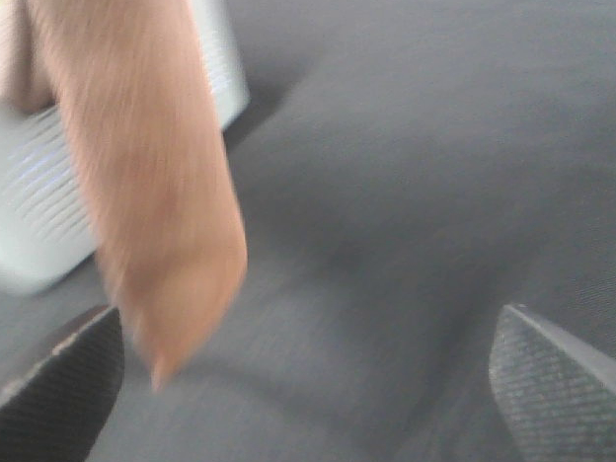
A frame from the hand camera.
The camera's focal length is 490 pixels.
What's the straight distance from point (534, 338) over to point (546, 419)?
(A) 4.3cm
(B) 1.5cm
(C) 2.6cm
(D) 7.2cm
(B)
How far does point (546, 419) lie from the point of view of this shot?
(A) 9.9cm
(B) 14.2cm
(A)
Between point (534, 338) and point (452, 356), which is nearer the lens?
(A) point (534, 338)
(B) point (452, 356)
(A)
